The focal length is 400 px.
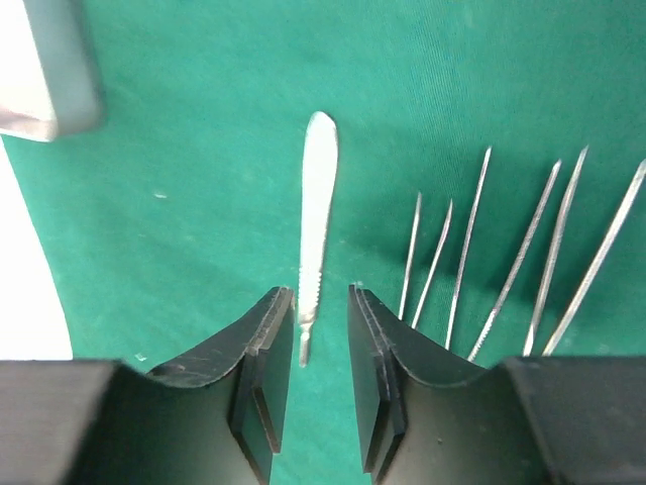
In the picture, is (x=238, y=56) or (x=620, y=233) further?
(x=238, y=56)

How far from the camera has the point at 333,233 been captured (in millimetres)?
174

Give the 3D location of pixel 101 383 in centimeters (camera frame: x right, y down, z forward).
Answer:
(-1.8, 1.1, 3.1)

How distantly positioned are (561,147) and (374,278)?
3.38 inches

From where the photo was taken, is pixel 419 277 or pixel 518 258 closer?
pixel 518 258

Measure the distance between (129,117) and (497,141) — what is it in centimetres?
17.4

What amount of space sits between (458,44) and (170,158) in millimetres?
144

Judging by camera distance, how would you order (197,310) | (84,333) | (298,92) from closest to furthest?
(298,92)
(197,310)
(84,333)

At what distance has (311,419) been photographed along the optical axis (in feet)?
0.79

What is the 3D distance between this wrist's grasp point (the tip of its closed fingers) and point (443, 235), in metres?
0.05

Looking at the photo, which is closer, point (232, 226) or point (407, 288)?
point (407, 288)

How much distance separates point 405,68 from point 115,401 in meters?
0.13

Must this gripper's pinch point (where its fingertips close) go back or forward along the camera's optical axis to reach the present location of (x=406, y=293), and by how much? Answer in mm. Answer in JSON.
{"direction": "forward", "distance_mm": 19}

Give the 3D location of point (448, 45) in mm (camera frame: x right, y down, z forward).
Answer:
(40, -61, 123)

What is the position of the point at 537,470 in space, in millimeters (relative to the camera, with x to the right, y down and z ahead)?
(15, 16, 28)

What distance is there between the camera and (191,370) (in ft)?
0.24

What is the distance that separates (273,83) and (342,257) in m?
0.08

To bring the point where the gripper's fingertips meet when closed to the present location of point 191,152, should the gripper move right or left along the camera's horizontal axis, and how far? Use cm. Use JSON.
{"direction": "left", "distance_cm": 6.0}

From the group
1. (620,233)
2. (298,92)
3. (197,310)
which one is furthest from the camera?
(197,310)

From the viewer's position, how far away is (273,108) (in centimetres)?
16.1

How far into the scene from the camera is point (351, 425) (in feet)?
0.74

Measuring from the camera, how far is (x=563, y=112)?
0.12 m

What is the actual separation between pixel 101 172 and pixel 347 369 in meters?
0.18

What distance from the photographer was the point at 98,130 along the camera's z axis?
0.710ft

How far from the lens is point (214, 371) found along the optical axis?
0.233 ft

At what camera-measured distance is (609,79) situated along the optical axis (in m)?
0.11

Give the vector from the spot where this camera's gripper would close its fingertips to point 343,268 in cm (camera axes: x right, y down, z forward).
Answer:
(1.3, -0.7, 3.0)
